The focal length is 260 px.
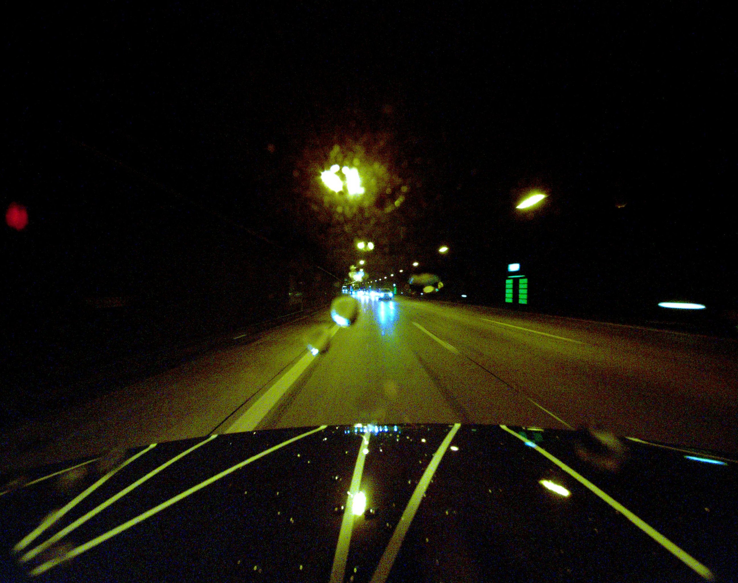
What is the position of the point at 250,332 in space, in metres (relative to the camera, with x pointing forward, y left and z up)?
(10.52, 4.85, -1.56)

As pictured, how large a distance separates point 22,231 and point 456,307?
24268 mm

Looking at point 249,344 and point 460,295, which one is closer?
point 249,344

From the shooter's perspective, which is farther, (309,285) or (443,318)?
(309,285)

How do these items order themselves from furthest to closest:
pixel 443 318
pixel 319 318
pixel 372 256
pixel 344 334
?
pixel 372 256 → pixel 319 318 → pixel 443 318 → pixel 344 334

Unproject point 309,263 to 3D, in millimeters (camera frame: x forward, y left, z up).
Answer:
(21482, 5051, 2554)

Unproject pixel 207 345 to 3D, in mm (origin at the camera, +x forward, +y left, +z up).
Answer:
(7963, 4988, -1563)

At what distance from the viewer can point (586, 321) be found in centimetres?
1174

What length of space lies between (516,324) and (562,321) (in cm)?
250

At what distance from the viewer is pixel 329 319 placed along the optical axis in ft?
53.1

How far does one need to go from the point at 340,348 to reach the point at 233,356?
9.74 ft

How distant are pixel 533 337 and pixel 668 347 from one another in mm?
3047

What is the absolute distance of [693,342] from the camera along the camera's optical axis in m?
7.38

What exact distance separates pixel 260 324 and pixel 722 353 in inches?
593

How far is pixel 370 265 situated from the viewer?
34.7 meters

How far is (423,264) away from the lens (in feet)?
105

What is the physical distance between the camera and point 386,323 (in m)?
13.6

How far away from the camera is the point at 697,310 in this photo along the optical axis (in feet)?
28.1

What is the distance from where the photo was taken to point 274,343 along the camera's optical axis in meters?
8.95

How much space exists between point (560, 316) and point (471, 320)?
470cm

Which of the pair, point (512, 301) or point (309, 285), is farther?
point (309, 285)

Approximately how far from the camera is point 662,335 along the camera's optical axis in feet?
28.1

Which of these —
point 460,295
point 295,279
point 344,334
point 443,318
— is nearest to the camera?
point 344,334
